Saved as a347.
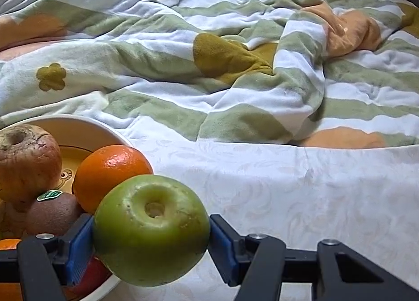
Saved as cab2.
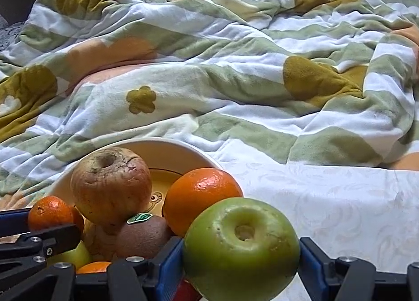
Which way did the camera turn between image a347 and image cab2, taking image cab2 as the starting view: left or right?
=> Right.
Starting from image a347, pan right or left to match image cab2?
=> Left.
